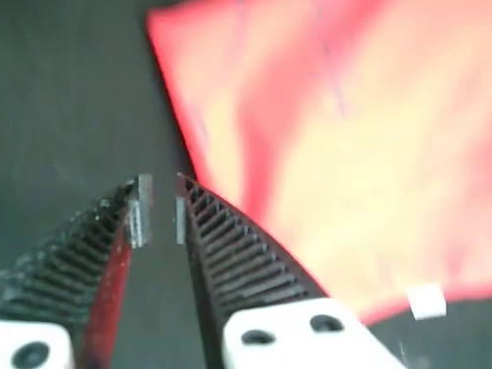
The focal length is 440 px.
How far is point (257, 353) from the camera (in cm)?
7.3
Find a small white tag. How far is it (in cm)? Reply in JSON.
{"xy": [426, 299], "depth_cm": 22.6}
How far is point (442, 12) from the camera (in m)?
0.185
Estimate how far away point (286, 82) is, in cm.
19.5
